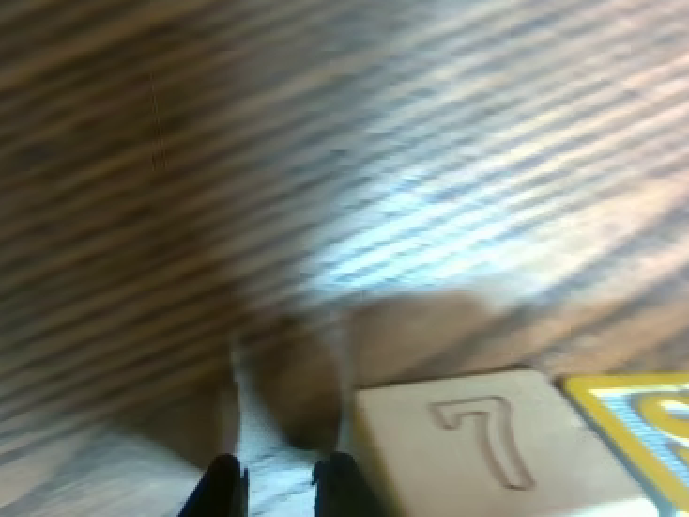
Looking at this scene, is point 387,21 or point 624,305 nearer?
point 387,21

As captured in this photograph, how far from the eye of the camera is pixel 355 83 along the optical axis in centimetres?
7.5

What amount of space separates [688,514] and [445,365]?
36 millimetres

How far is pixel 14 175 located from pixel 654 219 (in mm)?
88

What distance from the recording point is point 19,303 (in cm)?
7.6

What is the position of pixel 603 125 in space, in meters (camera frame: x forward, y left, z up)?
(0.086, -0.034, 0.018)

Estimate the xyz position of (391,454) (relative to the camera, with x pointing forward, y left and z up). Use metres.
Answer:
(0.083, -0.006, -0.026)

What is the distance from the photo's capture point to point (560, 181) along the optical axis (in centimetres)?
8.8

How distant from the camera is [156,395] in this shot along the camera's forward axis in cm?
8.8

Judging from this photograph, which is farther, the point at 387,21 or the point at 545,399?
the point at 545,399

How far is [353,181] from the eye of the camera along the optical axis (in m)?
0.080

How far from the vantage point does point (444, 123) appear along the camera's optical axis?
80 millimetres

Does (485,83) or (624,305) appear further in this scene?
(624,305)

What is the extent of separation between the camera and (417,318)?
0.093m

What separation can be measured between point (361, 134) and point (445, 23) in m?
0.016

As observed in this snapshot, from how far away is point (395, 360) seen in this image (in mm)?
95

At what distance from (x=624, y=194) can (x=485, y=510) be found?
4.8 cm

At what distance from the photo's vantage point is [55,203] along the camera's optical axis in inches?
2.83

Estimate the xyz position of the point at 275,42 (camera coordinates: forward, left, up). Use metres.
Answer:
(0.070, 0.008, 0.025)

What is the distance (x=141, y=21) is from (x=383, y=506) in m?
0.066

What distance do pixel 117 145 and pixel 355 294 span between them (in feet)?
0.126
